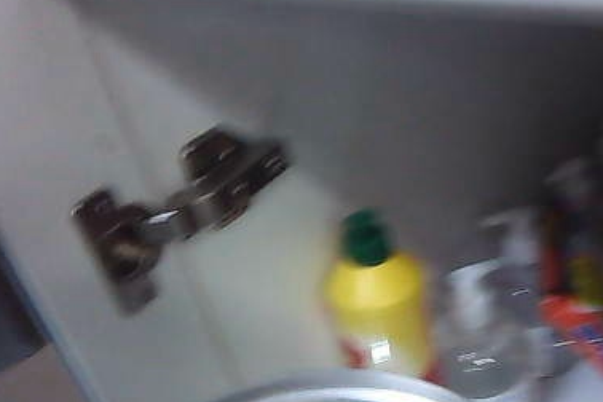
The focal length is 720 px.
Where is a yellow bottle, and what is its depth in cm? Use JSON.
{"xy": [374, 291], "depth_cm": 41.7}
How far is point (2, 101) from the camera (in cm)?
26.9
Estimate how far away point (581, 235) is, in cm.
51.7
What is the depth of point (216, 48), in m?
0.337
